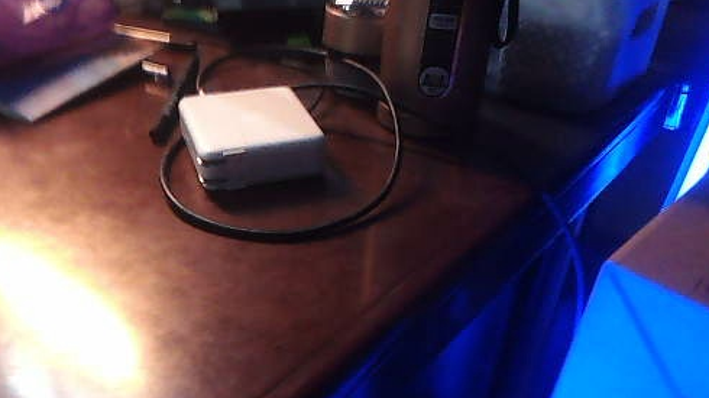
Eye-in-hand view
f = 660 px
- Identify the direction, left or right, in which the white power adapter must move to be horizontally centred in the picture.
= right
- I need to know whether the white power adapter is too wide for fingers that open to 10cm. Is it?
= No
